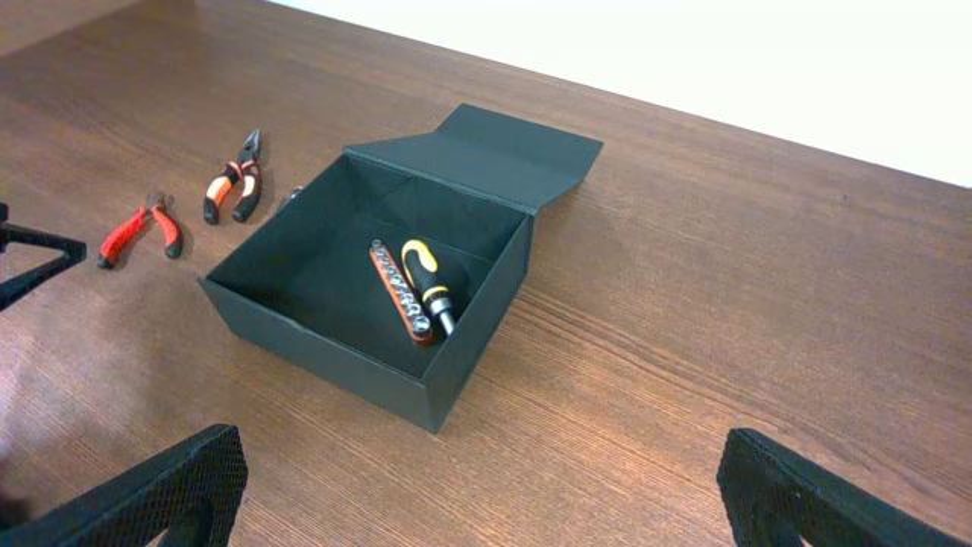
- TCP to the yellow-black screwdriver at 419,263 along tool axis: 0.339 metres
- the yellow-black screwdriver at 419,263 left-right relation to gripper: left
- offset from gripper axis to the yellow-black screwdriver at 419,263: left by 0.058 metres, then down by 0.108 metres
